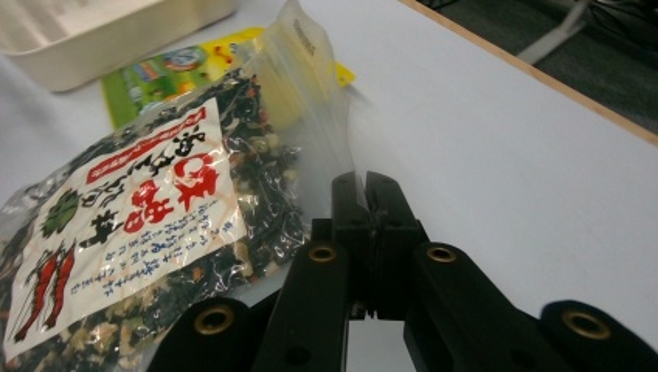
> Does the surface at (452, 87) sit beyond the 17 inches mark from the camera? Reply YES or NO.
NO
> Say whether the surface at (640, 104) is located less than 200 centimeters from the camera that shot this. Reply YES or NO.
YES
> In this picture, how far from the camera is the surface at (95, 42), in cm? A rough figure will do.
That's 29 centimeters.
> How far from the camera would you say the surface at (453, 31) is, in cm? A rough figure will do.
It's 38 centimeters away.
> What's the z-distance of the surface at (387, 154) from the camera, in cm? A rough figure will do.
Approximately 29 centimeters.
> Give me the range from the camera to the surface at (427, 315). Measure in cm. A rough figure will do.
I'd estimate 7 centimeters.
